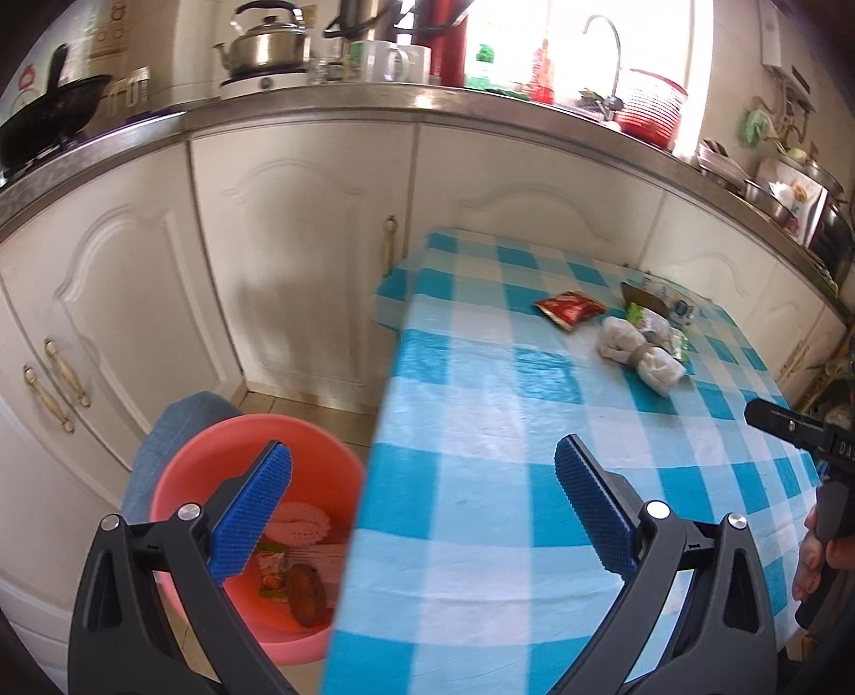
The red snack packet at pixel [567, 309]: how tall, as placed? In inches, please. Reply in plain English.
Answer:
It stands 0.7 inches high.
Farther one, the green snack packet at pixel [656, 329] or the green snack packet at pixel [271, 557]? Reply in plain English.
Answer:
The green snack packet at pixel [271, 557] lies farther out.
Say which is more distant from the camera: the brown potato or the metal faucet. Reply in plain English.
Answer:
The metal faucet.
